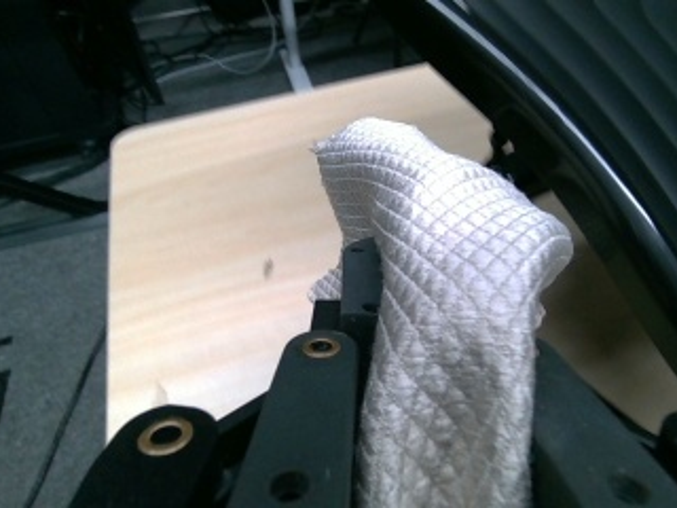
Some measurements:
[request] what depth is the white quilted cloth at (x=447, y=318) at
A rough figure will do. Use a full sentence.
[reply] Seen from the camera, the white quilted cloth at (x=447, y=318) lies at a depth of 7 centimetres.
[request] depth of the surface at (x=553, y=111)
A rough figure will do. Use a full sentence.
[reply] The camera is separated from the surface at (x=553, y=111) by 14 centimetres.
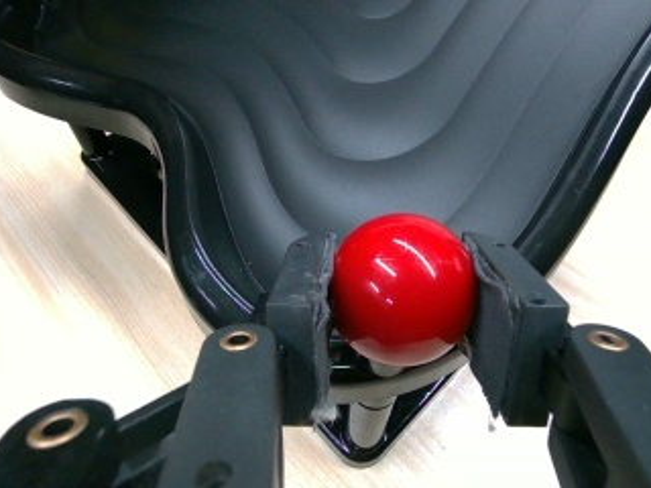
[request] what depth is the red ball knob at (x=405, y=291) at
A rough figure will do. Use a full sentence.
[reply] Seen from the camera, the red ball knob at (x=405, y=291) lies at a depth of 8 centimetres.
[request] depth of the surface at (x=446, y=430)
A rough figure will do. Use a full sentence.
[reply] The camera is separated from the surface at (x=446, y=430) by 21 centimetres.
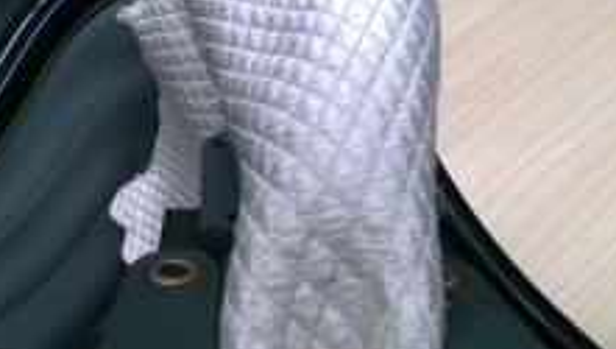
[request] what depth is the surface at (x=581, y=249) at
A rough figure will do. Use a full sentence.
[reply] Seen from the camera, the surface at (x=581, y=249) lies at a depth of 38 centimetres.
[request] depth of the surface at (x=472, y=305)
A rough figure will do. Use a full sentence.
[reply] The camera is separated from the surface at (x=472, y=305) by 8 centimetres.
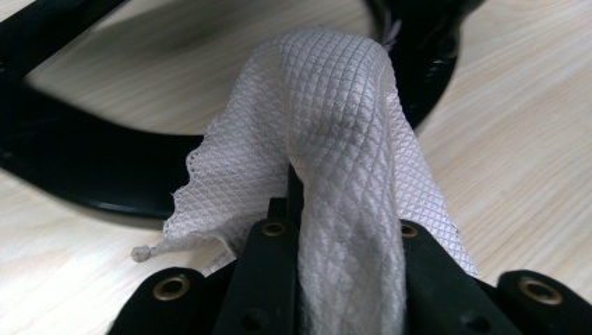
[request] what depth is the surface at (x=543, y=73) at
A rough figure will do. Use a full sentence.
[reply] Seen from the camera, the surface at (x=543, y=73) lies at a depth of 17 centimetres.
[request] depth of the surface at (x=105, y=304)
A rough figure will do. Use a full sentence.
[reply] The camera is separated from the surface at (x=105, y=304) by 11 centimetres.
